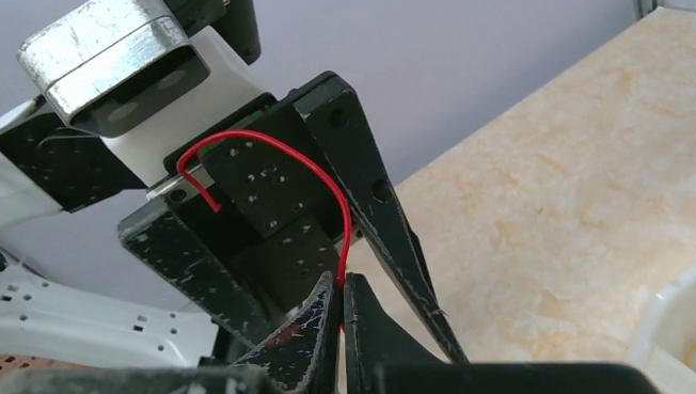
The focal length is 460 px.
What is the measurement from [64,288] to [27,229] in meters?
0.311

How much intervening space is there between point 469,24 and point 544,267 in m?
0.389

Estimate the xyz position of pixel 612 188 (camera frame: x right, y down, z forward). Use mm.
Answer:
(301, -10, 515)

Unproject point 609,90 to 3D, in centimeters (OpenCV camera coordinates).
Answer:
(36.2, -14.8, 63.3)

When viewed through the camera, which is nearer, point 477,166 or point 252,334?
point 252,334

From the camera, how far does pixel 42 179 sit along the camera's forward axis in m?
0.254

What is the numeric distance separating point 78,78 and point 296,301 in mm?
131

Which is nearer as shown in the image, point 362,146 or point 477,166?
point 362,146

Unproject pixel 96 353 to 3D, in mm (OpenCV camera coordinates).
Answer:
(-209, 131, 381)

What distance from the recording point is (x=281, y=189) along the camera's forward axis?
18.6 centimetres

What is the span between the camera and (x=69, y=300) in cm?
38.9

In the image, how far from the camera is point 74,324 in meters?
0.378

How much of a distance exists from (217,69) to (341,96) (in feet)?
0.150

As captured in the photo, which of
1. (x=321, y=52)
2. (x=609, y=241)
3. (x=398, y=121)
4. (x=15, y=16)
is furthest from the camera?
(x=398, y=121)

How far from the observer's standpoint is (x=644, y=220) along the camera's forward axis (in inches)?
18.35

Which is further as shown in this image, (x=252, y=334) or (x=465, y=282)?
(x=465, y=282)

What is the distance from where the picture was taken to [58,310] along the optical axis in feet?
1.244

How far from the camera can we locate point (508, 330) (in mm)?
453

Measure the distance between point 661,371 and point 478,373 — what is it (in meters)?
0.388

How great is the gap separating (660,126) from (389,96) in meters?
0.356

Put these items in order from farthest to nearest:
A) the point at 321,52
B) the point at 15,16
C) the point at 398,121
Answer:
the point at 398,121, the point at 321,52, the point at 15,16

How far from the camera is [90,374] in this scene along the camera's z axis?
0.033 m

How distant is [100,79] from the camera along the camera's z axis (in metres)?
0.130
